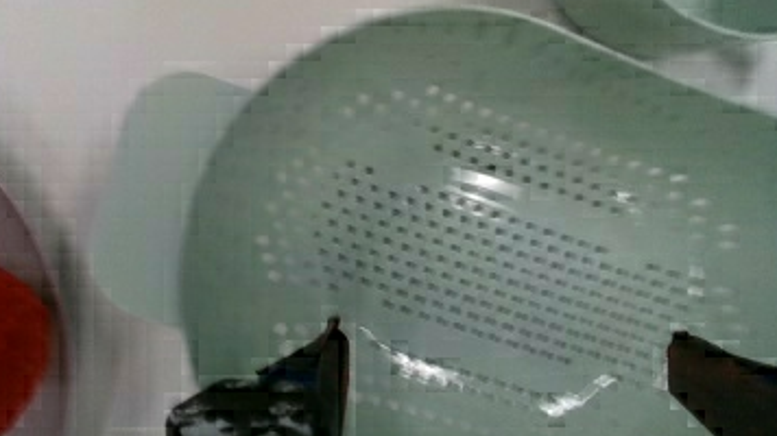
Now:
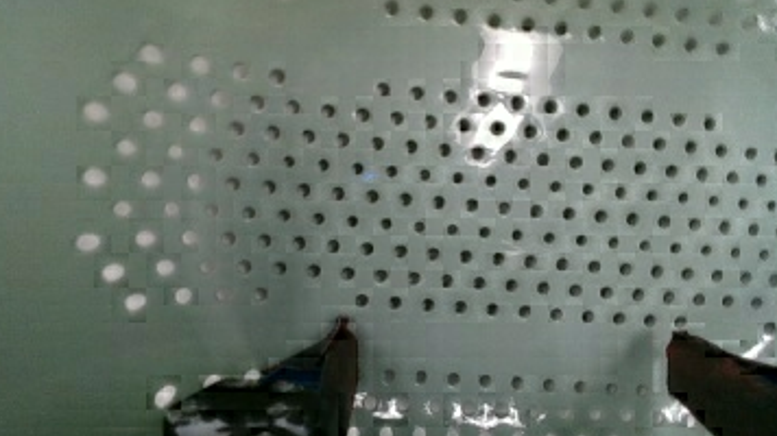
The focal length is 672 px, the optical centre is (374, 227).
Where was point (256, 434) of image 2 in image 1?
on the gripper
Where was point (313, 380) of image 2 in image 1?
on the gripper
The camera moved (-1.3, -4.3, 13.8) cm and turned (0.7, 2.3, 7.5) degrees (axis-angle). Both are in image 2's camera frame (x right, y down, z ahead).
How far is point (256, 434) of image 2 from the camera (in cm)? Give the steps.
Same point in image 1: it moves with the camera, so can't triangulate
Depth by eye ≈ 10.4 cm
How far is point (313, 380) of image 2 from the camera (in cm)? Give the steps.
Same point in image 1: it moves with the camera, so can't triangulate
Depth by eye ≈ 12.5 cm
